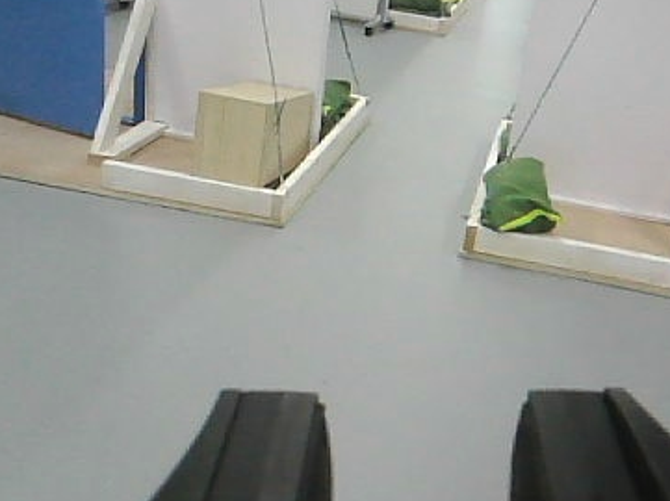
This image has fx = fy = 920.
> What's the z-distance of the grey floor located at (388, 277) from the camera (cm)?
238.1 centimeters
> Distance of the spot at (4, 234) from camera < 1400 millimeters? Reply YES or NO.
NO
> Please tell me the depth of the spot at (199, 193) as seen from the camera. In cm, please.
267.1 centimeters
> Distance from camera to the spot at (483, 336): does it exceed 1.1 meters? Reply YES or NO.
YES
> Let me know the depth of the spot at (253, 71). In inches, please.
120.3 inches
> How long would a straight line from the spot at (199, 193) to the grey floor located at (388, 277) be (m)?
0.645 meters
